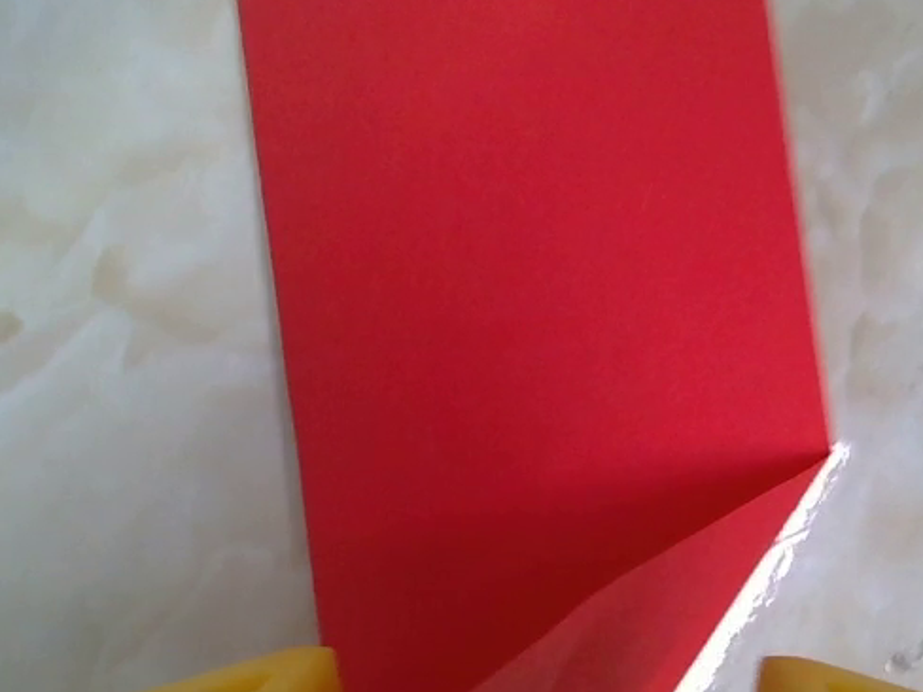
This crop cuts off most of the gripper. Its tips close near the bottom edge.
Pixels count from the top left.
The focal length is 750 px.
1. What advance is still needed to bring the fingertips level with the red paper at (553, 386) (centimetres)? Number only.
6.0
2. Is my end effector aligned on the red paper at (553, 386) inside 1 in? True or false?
True.
